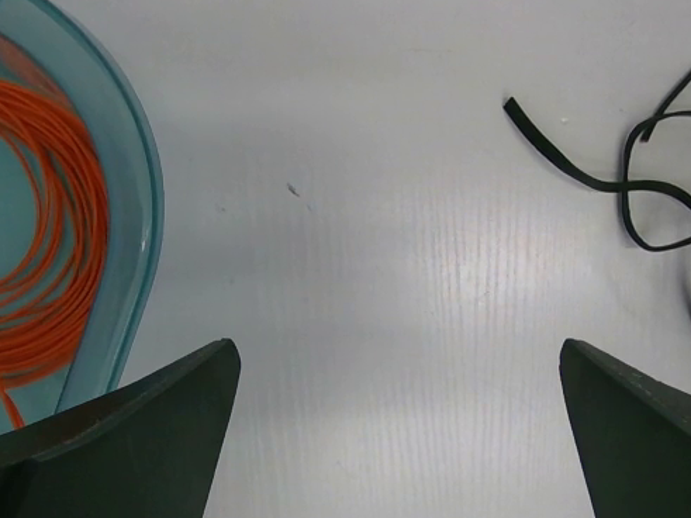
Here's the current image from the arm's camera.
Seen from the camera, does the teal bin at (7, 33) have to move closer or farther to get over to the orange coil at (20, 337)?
Farther
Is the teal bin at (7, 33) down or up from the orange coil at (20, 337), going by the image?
Up
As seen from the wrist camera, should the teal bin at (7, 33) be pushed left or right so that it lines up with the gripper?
Right
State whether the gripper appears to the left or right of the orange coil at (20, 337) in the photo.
Right
